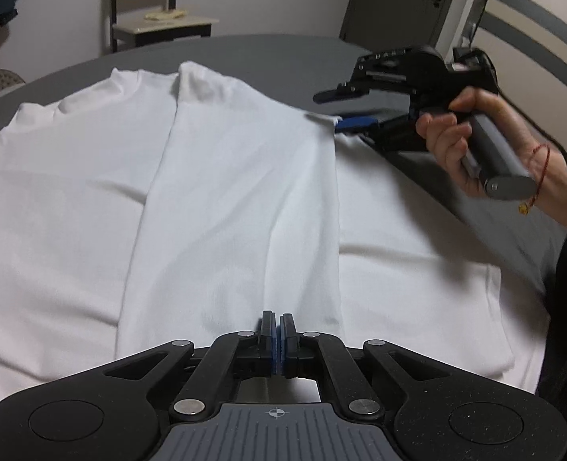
| the chair at pixel (167, 25) z-depth (cm) | 101.5 |
| dist the chair at pixel (167, 25) to the white shirt at pixel (77, 211) (cm) | 126.5 |
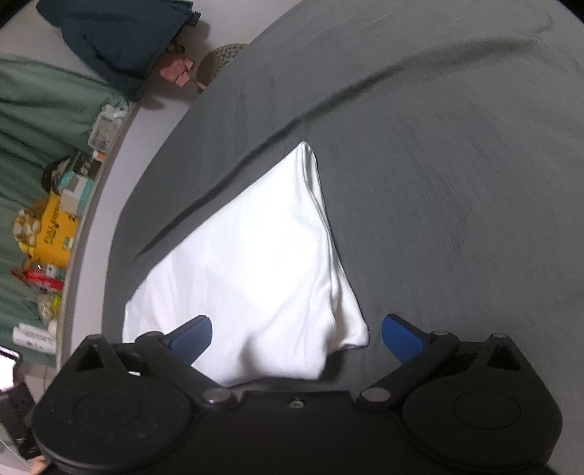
| the point at (421, 149) z-depth (cm) | 16.2 |
| dist the point at (135, 126) to the point at (85, 156) (cm) | 42.9 |
